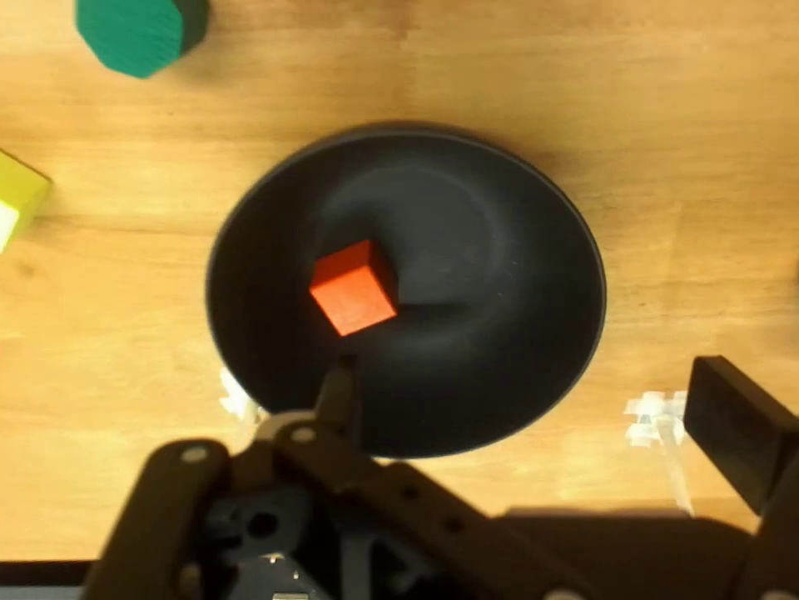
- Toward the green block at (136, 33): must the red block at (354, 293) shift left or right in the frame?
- Left
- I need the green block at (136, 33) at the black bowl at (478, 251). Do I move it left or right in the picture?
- Right
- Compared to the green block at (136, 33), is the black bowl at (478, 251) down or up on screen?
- Down
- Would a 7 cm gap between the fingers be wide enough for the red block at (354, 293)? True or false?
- True
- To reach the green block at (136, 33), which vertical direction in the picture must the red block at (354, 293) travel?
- Up
